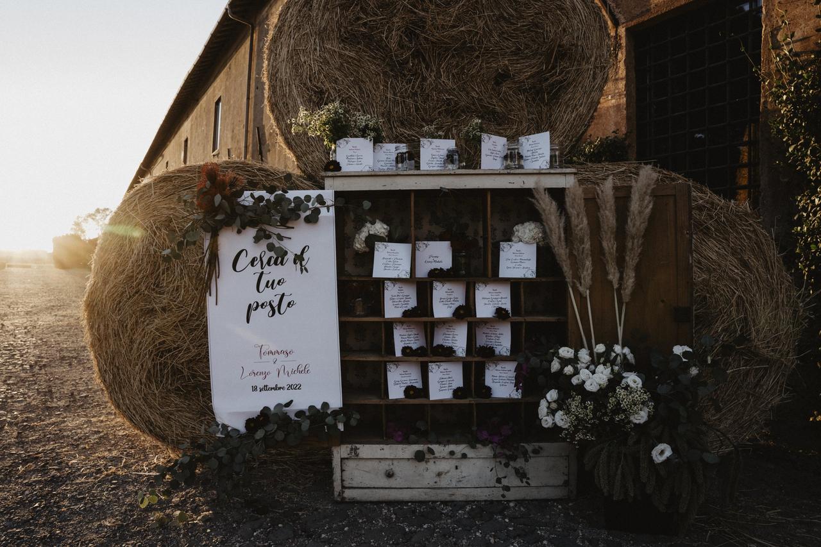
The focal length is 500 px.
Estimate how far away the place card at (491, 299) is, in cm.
296.3
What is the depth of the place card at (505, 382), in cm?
296.7
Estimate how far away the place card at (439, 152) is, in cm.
306.1
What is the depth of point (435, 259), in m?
3.03
